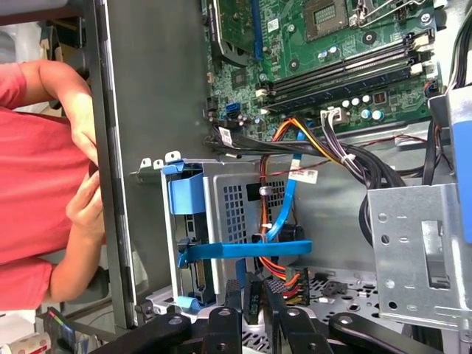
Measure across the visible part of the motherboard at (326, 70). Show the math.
Real size ≈ 25.4 cm
Edge pixels: (207, 70), (438, 70)
Size in pixels = 438 − 207 = 231 px
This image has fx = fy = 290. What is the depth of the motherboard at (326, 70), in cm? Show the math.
Depth = focal length × real size / size in pixels = 290 × 25.4 / 231 = 31.9 cm
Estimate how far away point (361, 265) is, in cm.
29.6
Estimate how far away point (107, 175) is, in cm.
25.1
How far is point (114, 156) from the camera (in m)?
0.25
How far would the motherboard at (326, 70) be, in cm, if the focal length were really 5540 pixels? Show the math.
Depth = focal length × real size / size in pixels = 5540 × 25.4 / 231 = 609.2 cm
